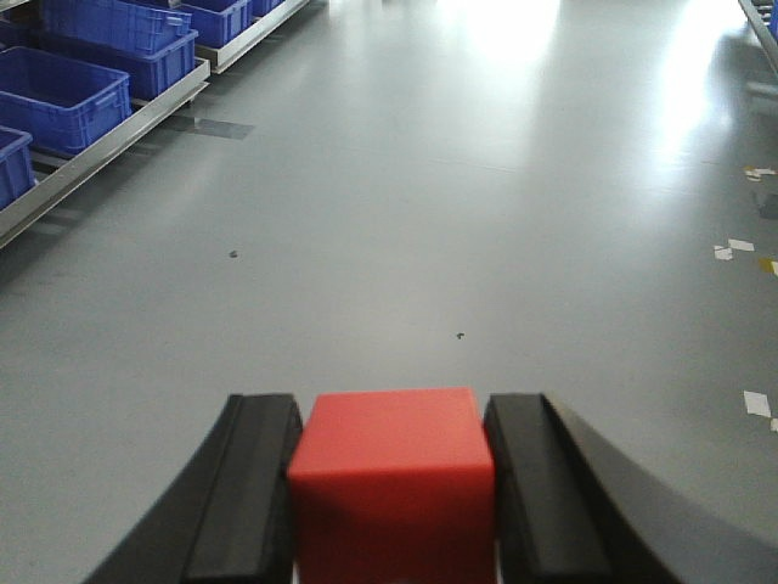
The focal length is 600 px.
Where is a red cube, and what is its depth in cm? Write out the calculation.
Position in the image: (393, 467)
Opposite edges: (291, 488), (494, 485)
Span in pixels = sqrt((494 - 291)^2 + (488 - 485)^2) = 203 px
Real span ≈ 3.4 cm
Depth = focal length * real span / span in pixels = 600 * 3.4 / 203 = 10.0 cm
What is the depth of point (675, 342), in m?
1.556
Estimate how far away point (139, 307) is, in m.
1.665
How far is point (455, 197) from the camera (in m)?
2.102
